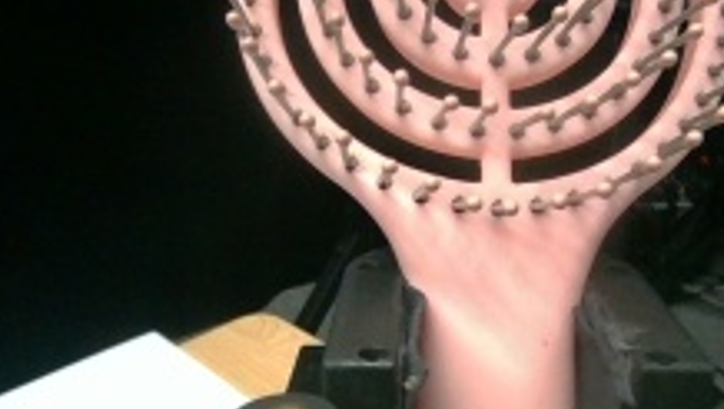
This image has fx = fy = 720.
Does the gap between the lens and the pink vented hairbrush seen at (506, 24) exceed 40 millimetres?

yes

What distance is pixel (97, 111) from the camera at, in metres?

about 1.059 metres

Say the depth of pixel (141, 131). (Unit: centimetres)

about 111.0 centimetres

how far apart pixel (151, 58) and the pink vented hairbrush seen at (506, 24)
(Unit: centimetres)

about 108.3 centimetres

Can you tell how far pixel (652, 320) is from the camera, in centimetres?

about 7.9 centimetres

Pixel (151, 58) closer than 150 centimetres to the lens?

yes

